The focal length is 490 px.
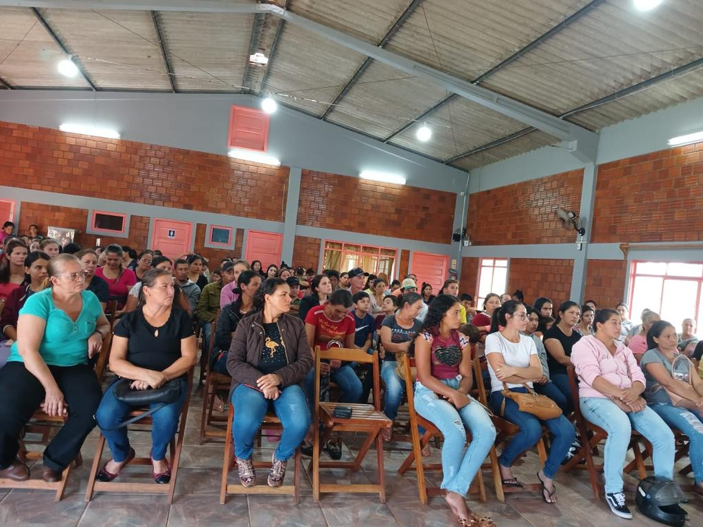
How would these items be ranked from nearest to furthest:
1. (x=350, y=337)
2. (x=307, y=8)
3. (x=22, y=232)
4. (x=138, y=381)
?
(x=138, y=381)
(x=350, y=337)
(x=307, y=8)
(x=22, y=232)

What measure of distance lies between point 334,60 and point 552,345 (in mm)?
7373

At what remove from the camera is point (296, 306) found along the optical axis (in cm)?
572

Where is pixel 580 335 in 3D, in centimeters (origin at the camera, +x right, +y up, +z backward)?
(208, -65, -446)

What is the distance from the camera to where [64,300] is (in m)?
2.78

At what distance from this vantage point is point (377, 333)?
4.62 m

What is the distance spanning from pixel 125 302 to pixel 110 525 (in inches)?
114

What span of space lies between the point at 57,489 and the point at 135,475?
43 centimetres

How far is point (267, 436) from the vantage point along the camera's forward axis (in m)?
3.60

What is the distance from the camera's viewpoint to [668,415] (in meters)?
3.55

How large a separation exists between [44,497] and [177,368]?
894 millimetres

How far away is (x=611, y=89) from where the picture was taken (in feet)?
25.7

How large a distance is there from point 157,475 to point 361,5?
711cm

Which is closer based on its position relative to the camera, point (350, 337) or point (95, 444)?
point (95, 444)

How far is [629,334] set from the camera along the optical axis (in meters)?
6.63

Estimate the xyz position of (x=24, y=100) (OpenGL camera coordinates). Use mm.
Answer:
(-7270, 3624, -10914)

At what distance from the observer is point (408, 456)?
134 inches

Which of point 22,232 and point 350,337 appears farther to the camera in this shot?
point 22,232

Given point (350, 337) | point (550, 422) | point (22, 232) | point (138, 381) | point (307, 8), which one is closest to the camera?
point (138, 381)

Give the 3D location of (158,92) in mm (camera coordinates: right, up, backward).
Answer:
(-4575, 4038, -11625)

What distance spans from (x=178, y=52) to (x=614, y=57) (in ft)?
25.1

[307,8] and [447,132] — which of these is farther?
[447,132]

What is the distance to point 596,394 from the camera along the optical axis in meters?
3.40
